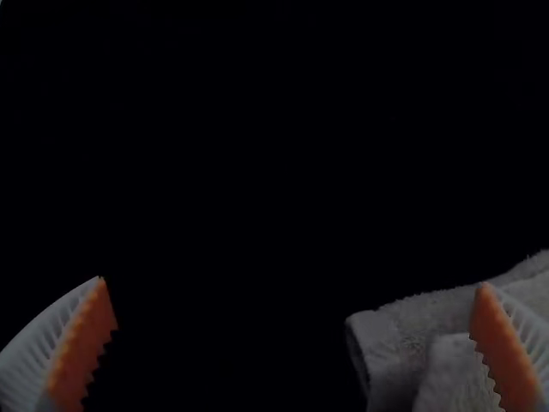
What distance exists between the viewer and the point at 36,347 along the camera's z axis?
0.293 feet
